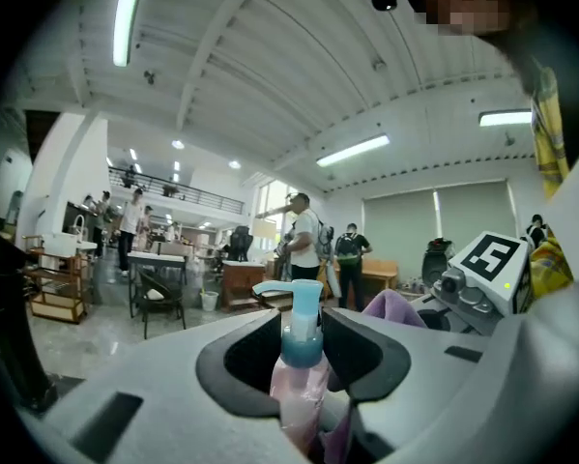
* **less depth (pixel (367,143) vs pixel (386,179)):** Pixel (367,143).
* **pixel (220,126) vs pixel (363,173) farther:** Pixel (363,173).
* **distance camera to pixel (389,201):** 9.9 feet.
